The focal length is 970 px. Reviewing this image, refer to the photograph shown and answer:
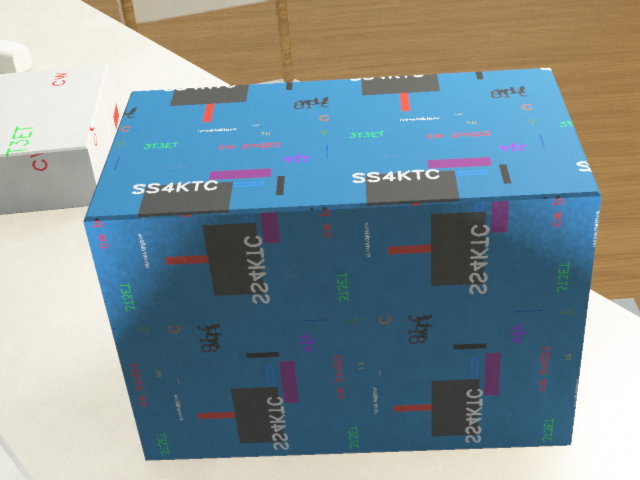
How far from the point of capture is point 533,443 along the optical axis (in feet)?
0.877

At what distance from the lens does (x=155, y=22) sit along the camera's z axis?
412.6cm

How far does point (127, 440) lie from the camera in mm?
282

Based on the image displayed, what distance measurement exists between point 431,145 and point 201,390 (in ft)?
0.290

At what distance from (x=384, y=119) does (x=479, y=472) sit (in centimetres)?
9.9

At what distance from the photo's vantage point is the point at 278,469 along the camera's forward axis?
0.883 feet

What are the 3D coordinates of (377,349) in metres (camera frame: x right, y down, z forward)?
(0.015, 0.028, 0.248)

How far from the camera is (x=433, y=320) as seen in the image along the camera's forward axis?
0.242m

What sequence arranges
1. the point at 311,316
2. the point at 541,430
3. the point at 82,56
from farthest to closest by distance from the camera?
the point at 82,56 > the point at 541,430 > the point at 311,316

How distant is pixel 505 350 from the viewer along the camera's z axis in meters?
0.247

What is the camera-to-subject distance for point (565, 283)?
9.21 inches

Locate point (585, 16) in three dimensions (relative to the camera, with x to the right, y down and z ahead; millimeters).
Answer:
(1060, -893, 3870)

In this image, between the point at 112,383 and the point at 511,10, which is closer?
the point at 112,383

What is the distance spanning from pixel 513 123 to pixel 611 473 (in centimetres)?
9.8

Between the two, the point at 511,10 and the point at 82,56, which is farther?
the point at 511,10

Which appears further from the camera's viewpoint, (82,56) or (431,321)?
(82,56)

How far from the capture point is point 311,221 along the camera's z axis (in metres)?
0.224

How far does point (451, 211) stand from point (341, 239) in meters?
0.026

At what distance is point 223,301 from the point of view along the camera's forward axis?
239 mm

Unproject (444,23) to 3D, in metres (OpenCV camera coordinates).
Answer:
(0.502, -0.874, 3.910)

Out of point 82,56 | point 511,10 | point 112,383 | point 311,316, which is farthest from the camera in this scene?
point 511,10

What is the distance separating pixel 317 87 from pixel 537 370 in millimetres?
97

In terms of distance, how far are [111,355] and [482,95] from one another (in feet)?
0.473
